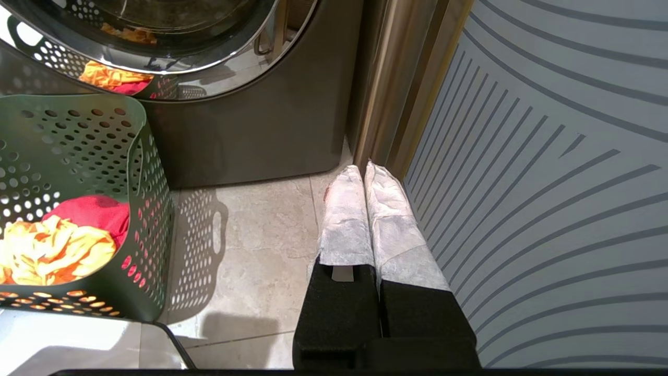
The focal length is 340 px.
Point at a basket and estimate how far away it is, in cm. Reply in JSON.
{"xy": [77, 145], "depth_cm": 68.0}
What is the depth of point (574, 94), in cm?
15.6
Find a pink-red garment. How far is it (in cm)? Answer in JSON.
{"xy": [128, 89], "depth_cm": 60.4}
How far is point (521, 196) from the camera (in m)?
0.198
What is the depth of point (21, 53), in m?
0.535
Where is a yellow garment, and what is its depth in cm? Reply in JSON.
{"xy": [52, 249], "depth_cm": 57.9}
